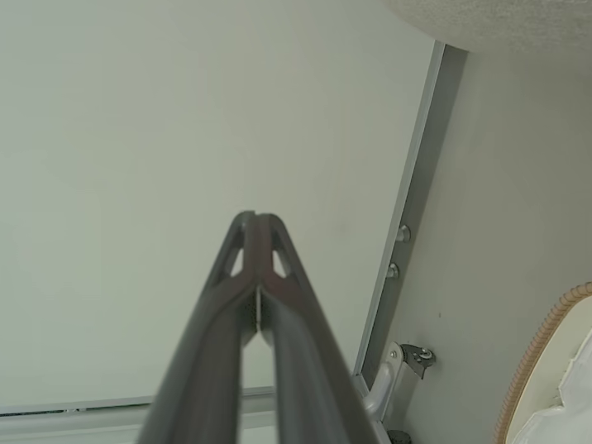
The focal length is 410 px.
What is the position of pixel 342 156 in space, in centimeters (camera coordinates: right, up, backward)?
(8.6, 12.4, -78.0)

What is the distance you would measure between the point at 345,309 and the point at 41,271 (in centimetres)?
66.7

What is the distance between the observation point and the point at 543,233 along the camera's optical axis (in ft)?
2.068

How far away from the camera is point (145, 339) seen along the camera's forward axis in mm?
891

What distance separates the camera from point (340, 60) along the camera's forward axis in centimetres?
68.9

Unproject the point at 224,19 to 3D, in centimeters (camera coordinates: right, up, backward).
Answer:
(-10.9, 31.1, -61.3)

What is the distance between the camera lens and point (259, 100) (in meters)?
0.688

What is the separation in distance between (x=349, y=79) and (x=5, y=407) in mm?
1071

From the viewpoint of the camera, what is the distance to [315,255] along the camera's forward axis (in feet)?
2.896

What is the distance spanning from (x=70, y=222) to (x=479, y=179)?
2.427 ft

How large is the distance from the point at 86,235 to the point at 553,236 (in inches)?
30.08

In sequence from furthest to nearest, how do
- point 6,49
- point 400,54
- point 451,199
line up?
1. point 451,199
2. point 400,54
3. point 6,49

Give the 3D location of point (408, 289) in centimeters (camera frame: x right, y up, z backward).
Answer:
(26.1, -15.8, -99.5)

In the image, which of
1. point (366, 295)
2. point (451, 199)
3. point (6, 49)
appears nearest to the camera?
point (6, 49)

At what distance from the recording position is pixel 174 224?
0.764m

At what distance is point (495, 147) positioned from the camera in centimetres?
71.4

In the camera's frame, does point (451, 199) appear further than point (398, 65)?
Yes

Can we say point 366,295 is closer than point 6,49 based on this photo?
No

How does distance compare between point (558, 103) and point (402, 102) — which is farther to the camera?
point (402, 102)

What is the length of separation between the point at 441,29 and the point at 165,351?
2.791 ft

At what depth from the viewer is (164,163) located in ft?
2.295

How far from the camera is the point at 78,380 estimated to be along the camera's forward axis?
2.976ft

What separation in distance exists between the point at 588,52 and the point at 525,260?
518 mm
